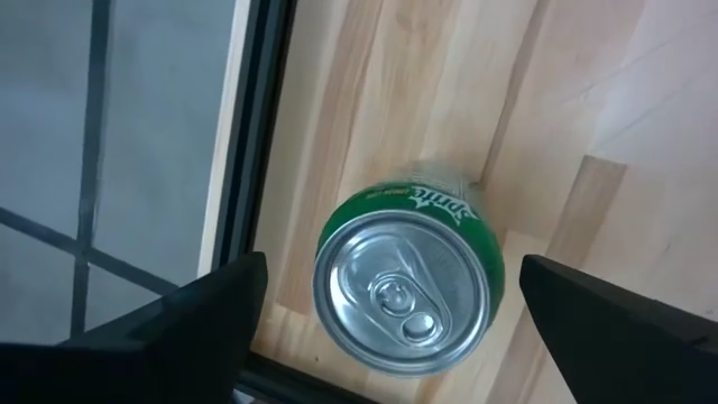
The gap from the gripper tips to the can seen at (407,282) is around 6 millimetres.
